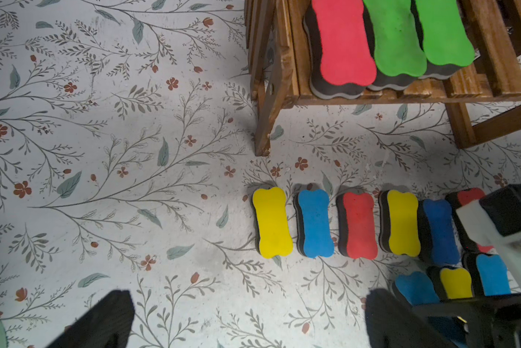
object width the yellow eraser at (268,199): 0.034 m.
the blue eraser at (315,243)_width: 0.035 m.
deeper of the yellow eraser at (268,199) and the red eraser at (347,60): The yellow eraser.
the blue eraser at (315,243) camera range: 0.278 m.
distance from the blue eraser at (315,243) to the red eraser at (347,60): 0.189 m.
